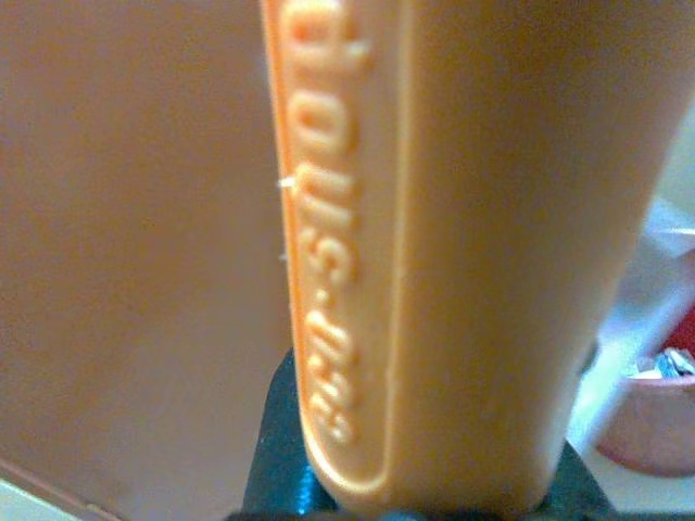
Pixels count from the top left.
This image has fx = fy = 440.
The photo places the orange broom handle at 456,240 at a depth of 49 mm.
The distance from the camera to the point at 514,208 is 46 mm.
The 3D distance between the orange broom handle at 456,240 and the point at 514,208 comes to 7 mm.
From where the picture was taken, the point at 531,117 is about 43 mm away.
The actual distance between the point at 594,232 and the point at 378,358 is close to 30 mm.
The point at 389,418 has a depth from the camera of 62 mm.
